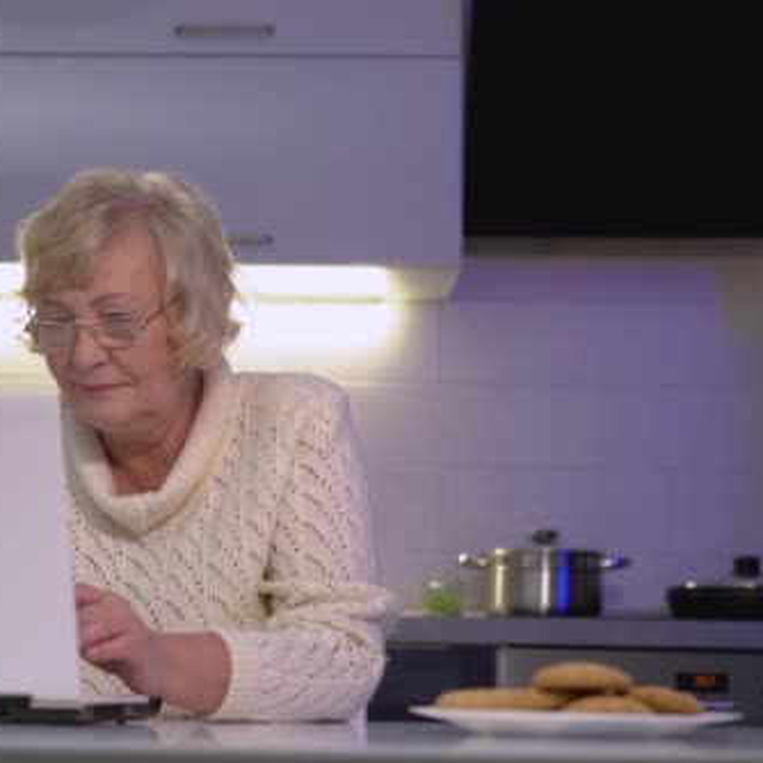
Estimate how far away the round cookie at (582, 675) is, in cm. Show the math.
Opposite edges: (530, 678), (633, 678)
Actual size ≈ 7.3 cm
Size in pixels = 633 − 530 = 103 px
Focal length ≈ 1990 px
Depth = focal length × actual size ÷ size in pixels = 1990 × 7.3 ÷ 103 = 141.0 cm
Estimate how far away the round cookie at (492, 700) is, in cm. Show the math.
Opposite edges: (435, 699), (569, 699)
Actual size ≈ 9.5 cm
Size in pixels = 569 − 435 = 134 px
Depth = focal length × actual size ÷ size in pixels = 1990 × 9.5 ÷ 134 = 141.1 cm
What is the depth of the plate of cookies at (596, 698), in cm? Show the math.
Opposite edges: (410, 710), (739, 712)
Actual size ≈ 23.0 cm
Size in pixels = √((739 − 410)² + (712 − 710)²) = 329 px
Depth = focal length × actual size ÷ size in pixels = 1990 × 23.0 ÷ 329 = 139.1 cm
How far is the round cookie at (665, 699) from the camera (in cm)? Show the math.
Opposite edges: (627, 694), (703, 707)
Actual size ≈ 5.5 cm
Size in pixels = √((703 − 627)² + (707 − 694)²) = 77 px
Depth = focal length × actual size ÷ size in pixels = 1990 × 5.5 ÷ 77 = 142.1 cm
